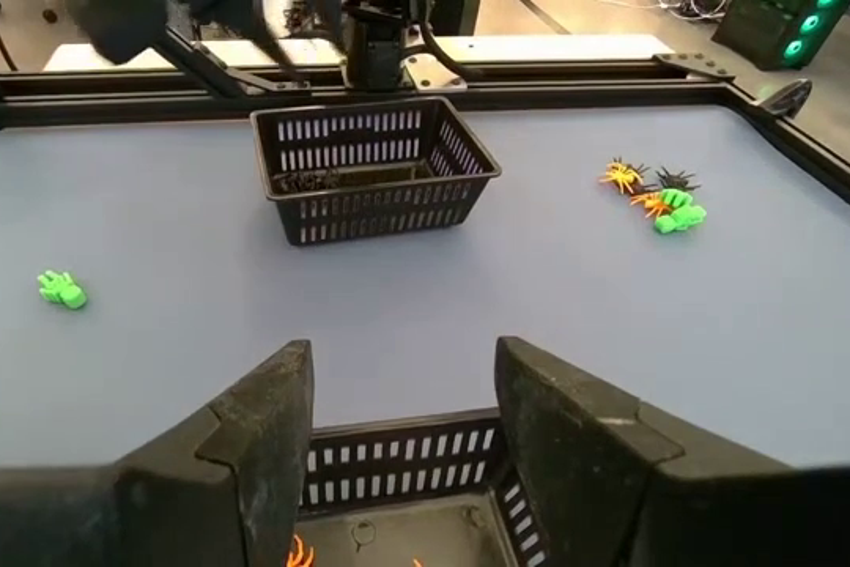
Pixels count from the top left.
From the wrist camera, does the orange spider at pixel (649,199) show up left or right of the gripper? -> Right
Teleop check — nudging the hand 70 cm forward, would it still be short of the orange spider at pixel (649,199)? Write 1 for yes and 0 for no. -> 0
